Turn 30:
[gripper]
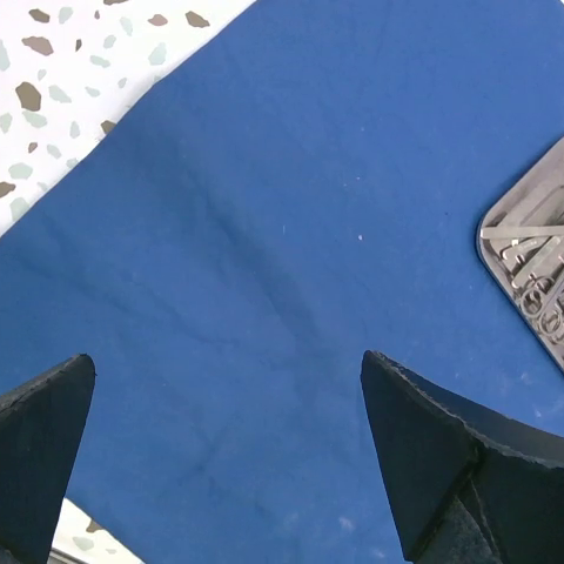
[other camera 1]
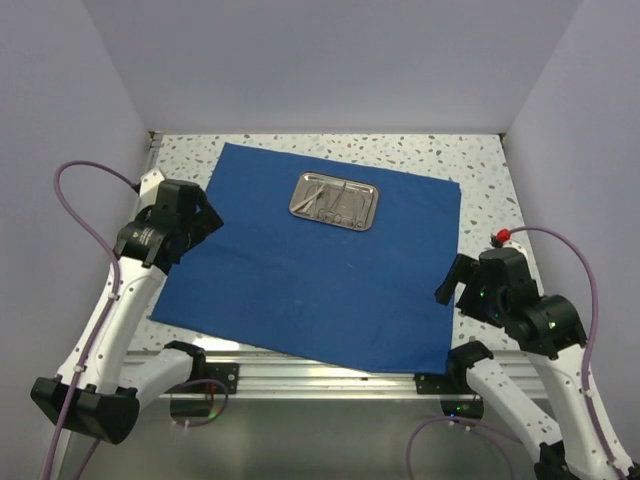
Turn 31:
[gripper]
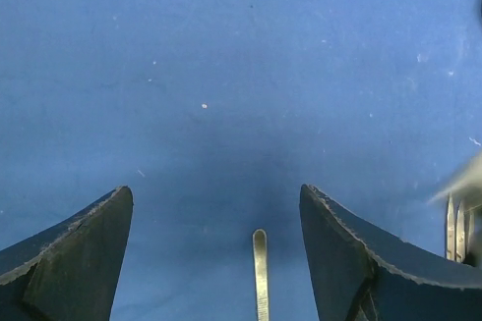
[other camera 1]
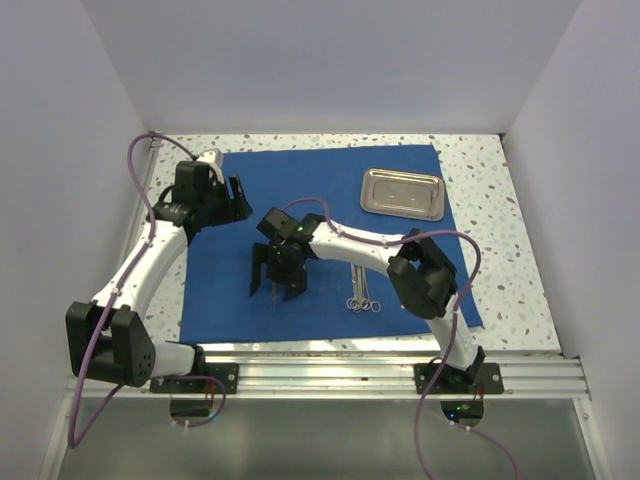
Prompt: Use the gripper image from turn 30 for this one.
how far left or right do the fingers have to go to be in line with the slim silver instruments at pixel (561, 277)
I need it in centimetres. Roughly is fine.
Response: right 30 cm

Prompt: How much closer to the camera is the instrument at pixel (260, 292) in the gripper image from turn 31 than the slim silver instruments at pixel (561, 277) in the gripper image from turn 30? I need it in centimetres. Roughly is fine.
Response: 11 cm

